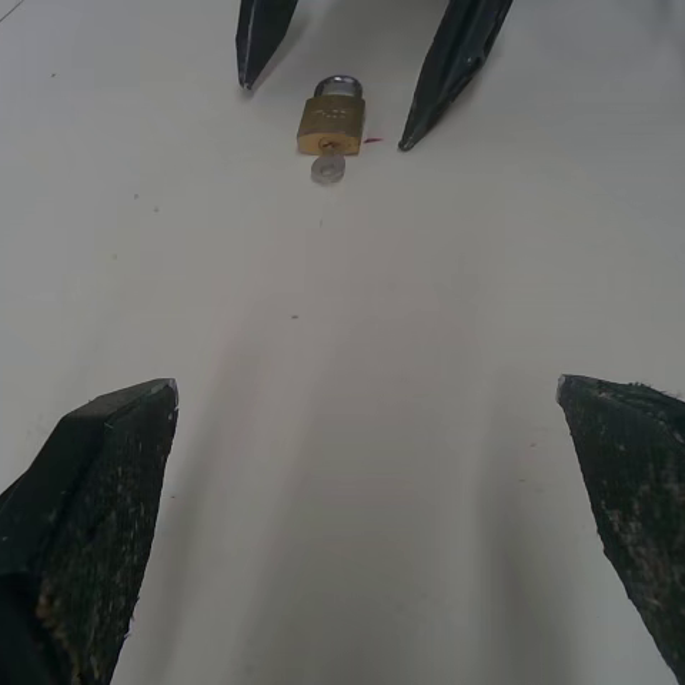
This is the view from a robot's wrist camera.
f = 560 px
A gripper closing on the padlock needs an opening of about 23 millimetres.
The padlock is at a depth of 203 millimetres.
